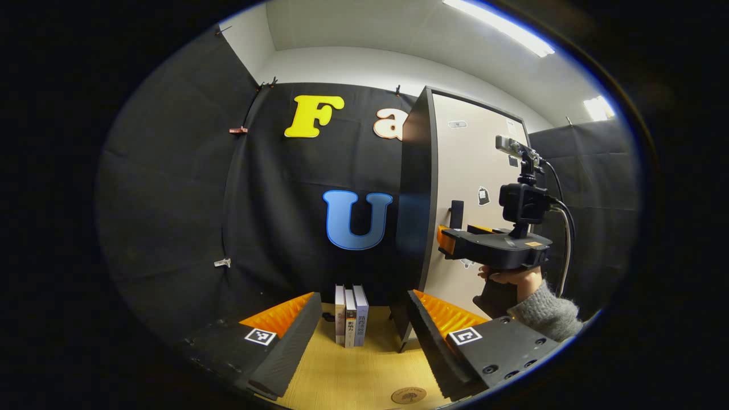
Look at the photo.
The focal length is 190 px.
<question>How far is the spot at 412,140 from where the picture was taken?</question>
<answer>551 mm.</answer>
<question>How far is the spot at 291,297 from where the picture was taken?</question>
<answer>810 mm.</answer>
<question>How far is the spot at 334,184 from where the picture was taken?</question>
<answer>823 mm.</answer>
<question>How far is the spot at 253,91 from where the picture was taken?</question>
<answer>647 mm.</answer>
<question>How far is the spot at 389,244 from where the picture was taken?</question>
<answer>833 mm.</answer>
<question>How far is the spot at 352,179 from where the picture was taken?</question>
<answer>832 mm.</answer>
